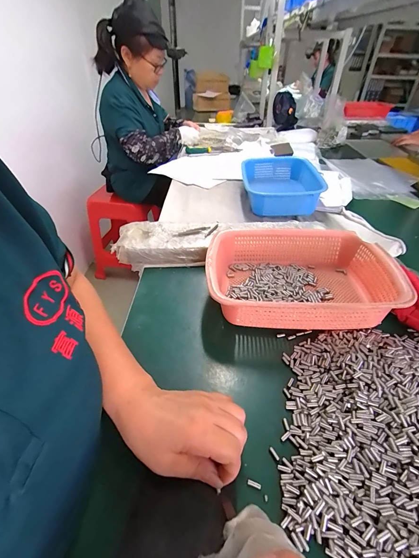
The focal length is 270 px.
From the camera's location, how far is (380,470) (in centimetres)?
27.0

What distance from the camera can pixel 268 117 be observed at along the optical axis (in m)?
1.503

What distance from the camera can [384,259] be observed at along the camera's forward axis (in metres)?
0.446

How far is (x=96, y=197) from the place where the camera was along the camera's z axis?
144.5 cm

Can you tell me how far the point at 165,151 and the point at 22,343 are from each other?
1.153m

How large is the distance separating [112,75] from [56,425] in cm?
128.5

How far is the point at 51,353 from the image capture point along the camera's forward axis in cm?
19.6

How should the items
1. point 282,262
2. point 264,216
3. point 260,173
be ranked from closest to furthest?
point 282,262 → point 264,216 → point 260,173

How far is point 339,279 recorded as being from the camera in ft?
1.660

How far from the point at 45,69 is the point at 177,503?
2248mm

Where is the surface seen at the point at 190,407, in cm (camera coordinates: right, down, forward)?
(-1.8, 12.7, 26.8)

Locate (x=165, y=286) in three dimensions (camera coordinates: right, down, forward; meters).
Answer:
(-0.082, 0.014, 0.509)

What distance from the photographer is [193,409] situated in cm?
26.7

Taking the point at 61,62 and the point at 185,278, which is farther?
the point at 61,62

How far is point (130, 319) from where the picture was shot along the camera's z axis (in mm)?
439

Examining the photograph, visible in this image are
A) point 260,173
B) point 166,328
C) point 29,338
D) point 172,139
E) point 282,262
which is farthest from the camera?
point 172,139

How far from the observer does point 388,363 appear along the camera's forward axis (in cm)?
34.5

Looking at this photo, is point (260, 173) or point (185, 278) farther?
point (260, 173)

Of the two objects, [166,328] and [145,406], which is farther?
[166,328]

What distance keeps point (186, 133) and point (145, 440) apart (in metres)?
1.209

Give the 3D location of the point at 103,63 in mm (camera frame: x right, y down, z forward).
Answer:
(-403, -820, 1063)

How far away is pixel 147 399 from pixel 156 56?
1.203 m

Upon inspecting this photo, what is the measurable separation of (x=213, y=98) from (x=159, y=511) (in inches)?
93.63
